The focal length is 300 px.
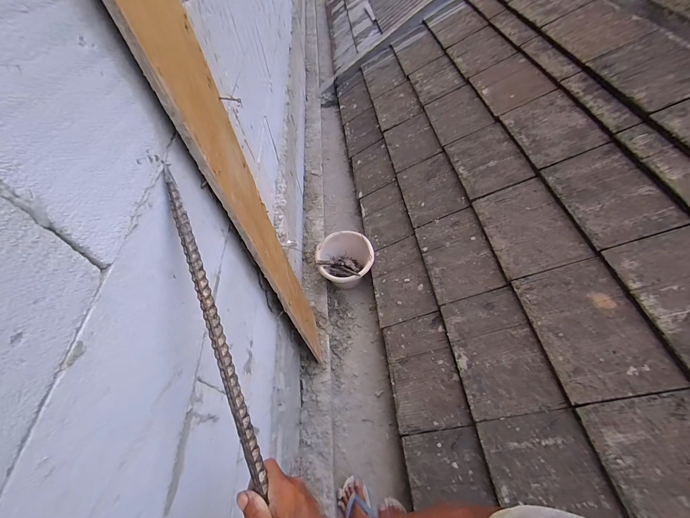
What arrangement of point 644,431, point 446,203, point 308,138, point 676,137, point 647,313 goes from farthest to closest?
point 308,138 → point 446,203 → point 676,137 → point 647,313 → point 644,431

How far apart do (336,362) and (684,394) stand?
1081 mm

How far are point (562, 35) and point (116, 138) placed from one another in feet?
6.112

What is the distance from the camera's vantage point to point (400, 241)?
1.409 meters

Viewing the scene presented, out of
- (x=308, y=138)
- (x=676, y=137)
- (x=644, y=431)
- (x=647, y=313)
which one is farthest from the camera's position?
(x=308, y=138)

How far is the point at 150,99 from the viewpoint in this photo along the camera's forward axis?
1.266 feet

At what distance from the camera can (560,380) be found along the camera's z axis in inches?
32.81

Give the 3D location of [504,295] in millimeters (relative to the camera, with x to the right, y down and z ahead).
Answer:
(554, 128, 1028)

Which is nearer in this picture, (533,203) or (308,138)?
(533,203)

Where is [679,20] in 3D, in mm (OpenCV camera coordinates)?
(1224, -872, 1084)

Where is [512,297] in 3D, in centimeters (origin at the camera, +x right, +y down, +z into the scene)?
(57.2, 13.1, 100.9)

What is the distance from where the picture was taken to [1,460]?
199mm

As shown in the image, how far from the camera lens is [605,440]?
738 mm

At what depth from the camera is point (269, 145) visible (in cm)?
111.8

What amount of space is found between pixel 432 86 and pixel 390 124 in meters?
0.332

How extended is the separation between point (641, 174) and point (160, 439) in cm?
141.3

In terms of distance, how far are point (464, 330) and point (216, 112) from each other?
97.3cm

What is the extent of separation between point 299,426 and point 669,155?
1.532 m

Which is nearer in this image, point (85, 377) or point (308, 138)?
point (85, 377)

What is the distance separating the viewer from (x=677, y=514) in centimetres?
63.8

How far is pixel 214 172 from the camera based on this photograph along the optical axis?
497 millimetres

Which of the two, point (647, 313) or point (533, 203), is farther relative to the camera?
point (533, 203)

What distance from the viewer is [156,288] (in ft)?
1.199
